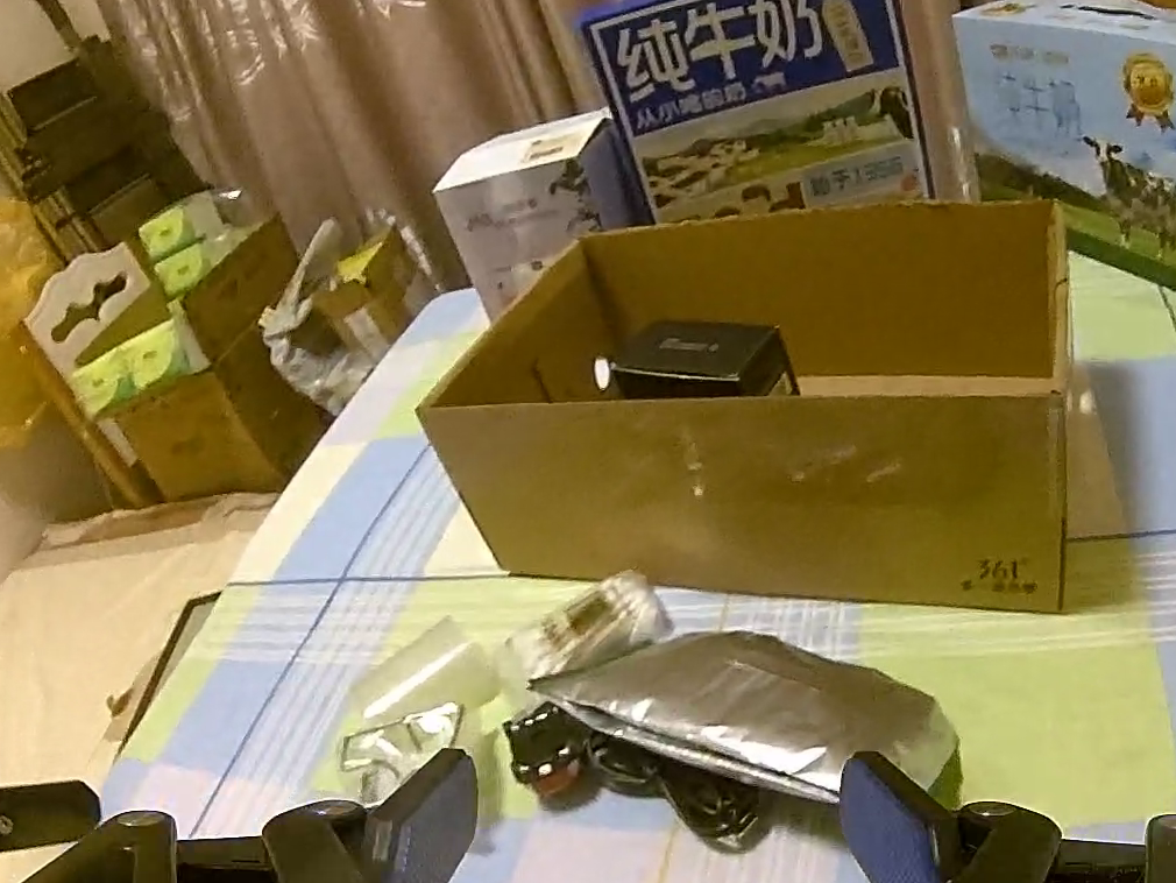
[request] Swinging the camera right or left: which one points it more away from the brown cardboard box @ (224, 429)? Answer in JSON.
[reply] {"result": "right"}
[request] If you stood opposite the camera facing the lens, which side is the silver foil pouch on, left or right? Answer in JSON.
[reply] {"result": "left"}
